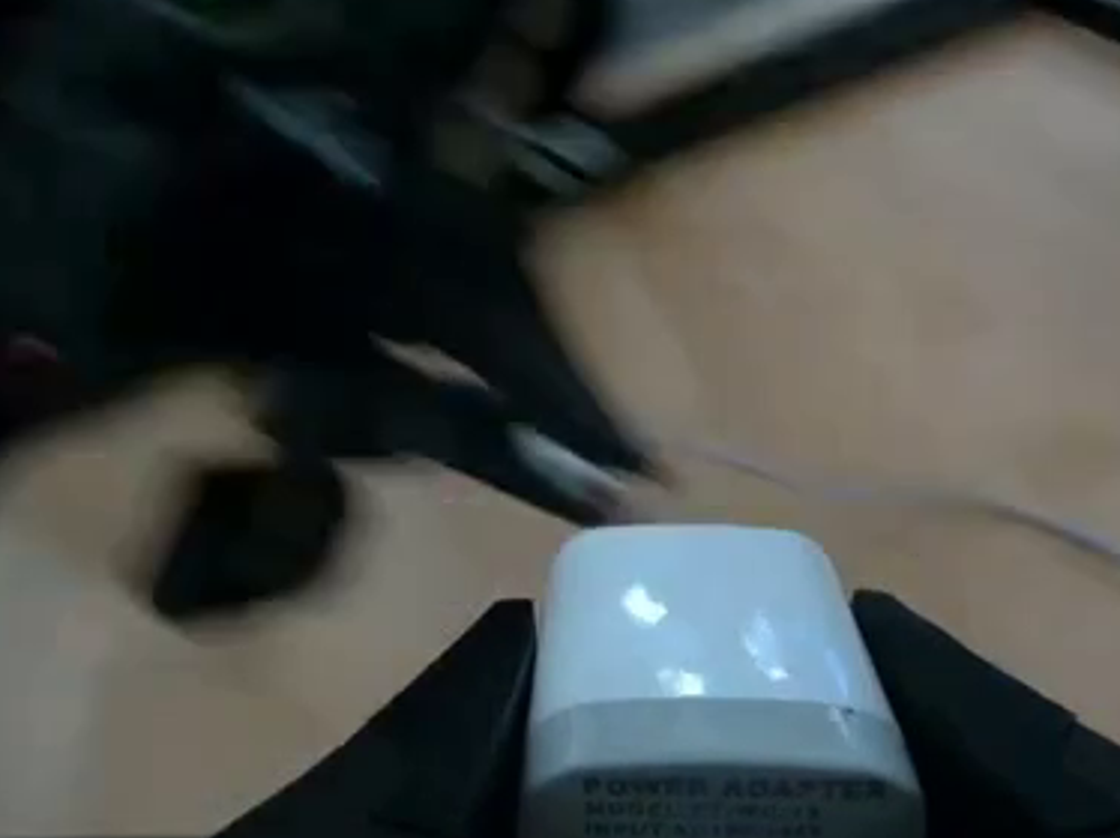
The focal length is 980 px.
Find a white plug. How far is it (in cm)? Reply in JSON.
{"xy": [720, 824], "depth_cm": 7.0}
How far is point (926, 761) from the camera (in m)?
0.076
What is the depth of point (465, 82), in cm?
21.2
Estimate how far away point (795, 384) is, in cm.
42.5
